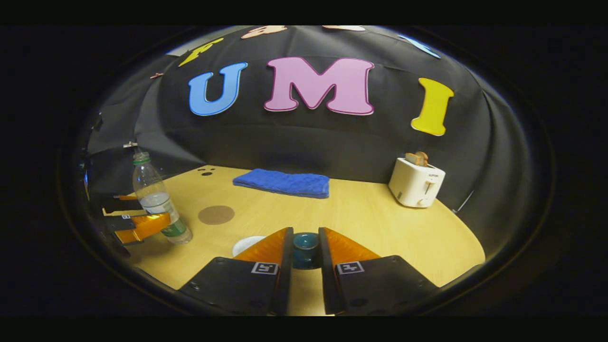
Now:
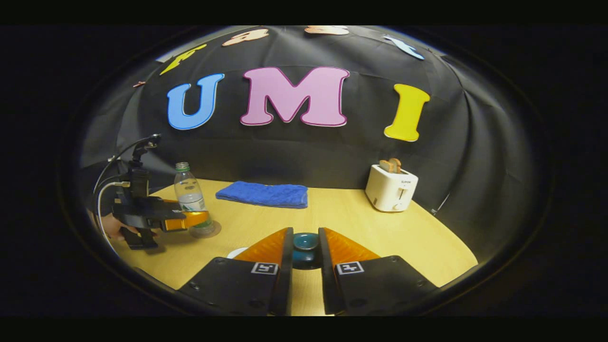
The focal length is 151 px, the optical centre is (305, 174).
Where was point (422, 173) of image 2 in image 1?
[448, 168]
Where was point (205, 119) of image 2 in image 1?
[228, 105]
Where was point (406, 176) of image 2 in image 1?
[433, 170]
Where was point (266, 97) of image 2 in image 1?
[291, 84]
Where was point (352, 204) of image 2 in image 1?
[374, 197]
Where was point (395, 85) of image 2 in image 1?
[420, 79]
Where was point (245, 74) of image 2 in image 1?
[269, 63]
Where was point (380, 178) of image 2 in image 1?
[406, 171]
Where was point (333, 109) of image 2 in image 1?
[360, 98]
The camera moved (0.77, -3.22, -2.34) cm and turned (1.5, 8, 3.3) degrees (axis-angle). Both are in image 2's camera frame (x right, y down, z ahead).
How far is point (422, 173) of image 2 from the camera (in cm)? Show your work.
Match in image 1: (448, 168)
Lens distortion: too large to triangulate
Depth ≈ 55.1 cm
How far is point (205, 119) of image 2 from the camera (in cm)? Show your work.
Match in image 1: (228, 105)
Lens distortion: too large to triangulate
Depth ≈ 48.8 cm
